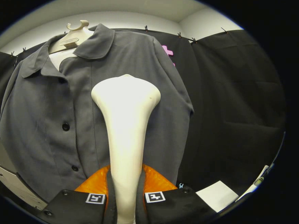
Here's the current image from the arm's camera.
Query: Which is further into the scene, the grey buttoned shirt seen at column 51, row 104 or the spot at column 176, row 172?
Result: the spot at column 176, row 172
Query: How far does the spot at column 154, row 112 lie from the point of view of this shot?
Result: 195 millimeters
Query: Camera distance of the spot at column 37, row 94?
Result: 131 millimeters
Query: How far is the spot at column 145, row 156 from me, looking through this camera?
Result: 185 millimeters
